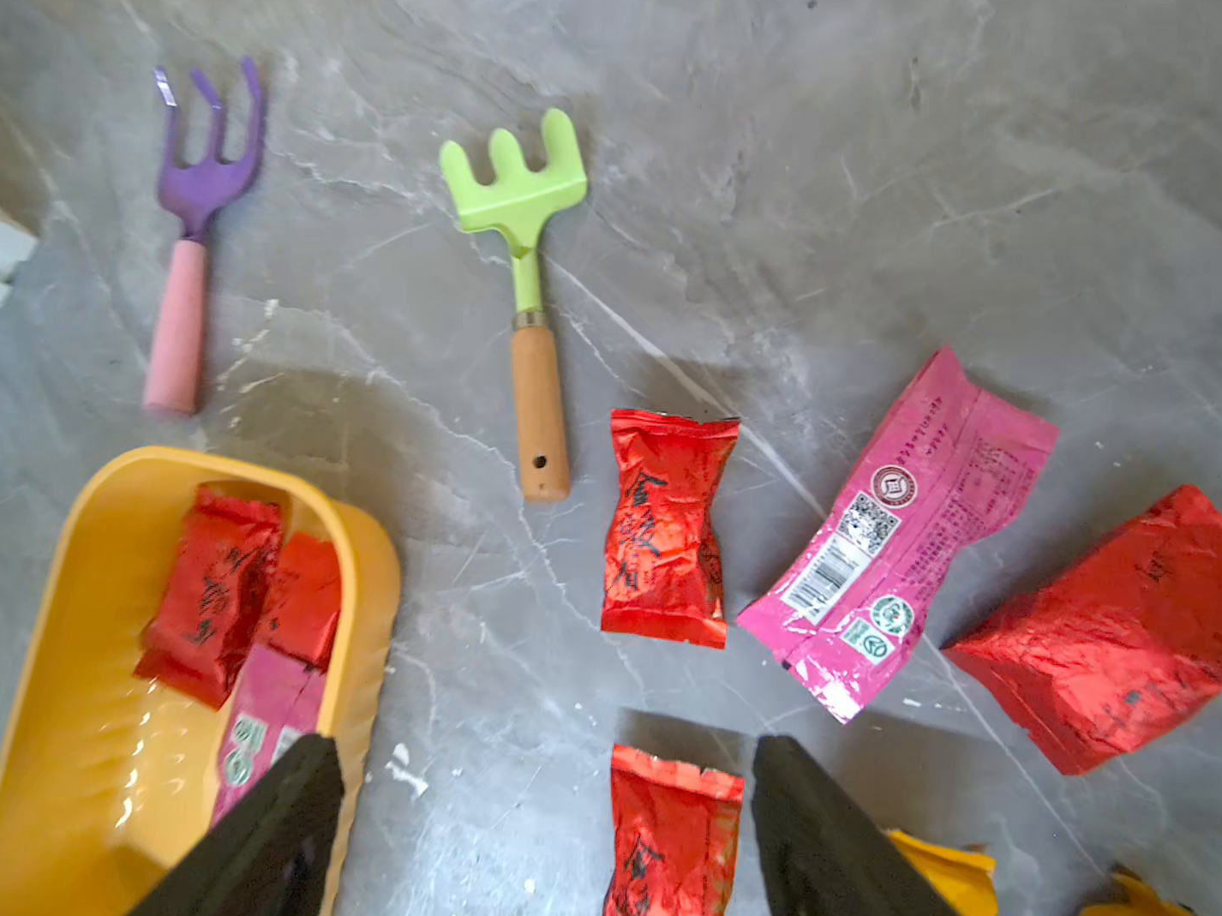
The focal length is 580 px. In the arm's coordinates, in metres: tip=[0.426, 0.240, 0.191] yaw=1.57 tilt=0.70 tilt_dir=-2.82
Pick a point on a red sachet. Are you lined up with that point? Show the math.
Red sachet: at (663, 564)
Spot straight below the gripper: (631, 640)
Offset right in the picture ≈ 0.016 m
Offset up in the picture ≈ 0.031 m
Picture right, in the arm's axes = (cos(yaw), sin(yaw)) = (cos(1.57), sin(1.57)) = (0.001, 1.000)
Picture up, in the arm's axes = (-sin(yaw), cos(yaw)) = (-1.000, 0.001)
Move = offset right × picture right + offset up × picture up = 0.016 × (0.001, 1.000) + 0.031 × (-1.000, 0.001) = (-0.031, 0.016) m
Target = tip + move = (0.426, 0.240) + (-0.031, 0.016) = (0.395, 0.256) m
Length of the move = √((-0.031)² + 0.016²) = 0.035 m
Lined up (within 0.02 m)? 0.035 ≥ 0.02, so no
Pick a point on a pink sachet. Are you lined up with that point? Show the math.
Pink sachet: at (937, 488)
Spot straight below the gripper: (631, 640)
Offset right in the picture ≈ 0.116 m
Offset up in the picture ≈ 0.058 m
Picture right, in the arm's axes = (cos(yaw), sin(yaw)) = (cos(1.57), sin(1.57)) = (0.001, 1.000)
Picture up, in the arm's axes = (-sin(yaw), cos(yaw)) = (-1.000, 0.001)
Move = offset right × picture right + offset up × picture up = 0.116 × (0.001, 1.000) + 0.058 × (-1.000, 0.001) = (-0.058, 0.116) m
Target = tip + move = (0.426, 0.240) + (-0.058, 0.116) = (0.368, 0.356) m
Length of the move = √((-0.058)² + 0.116²) = 0.130 m
Lined up (within 0.02 m)? 0.130 ≥ 0.02, so no
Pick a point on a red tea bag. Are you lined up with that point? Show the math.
Red tea bag: at (194, 638)
Spot straight below the gripper: (631, 640)
Offset right in the picture ≈ -0.215 m
Offset up in the picture ≈ -0.006 m
Picture right, in the arm's axes = (cos(yaw), sin(yaw)) = (cos(1.57), sin(1.57)) = (0.001, 1.000)
Picture up, in the arm's axes = (-sin(yaw), cos(yaw)) = (-1.000, 0.001)
Move = offset right × picture right + offset up × picture up = -0.215 × (0.001, 1.000) + (-0.006) × (-1.000, 0.001) = (0.006, -0.215) m
Target = tip + move = (0.426, 0.240) + (0.006, -0.215) = (0.432, 0.025) m
Length of the move = √(0.006² + (-0.215)²) = 0.215 m
Lined up (within 0.02 m)? 0.215 ≥ 0.02, so no
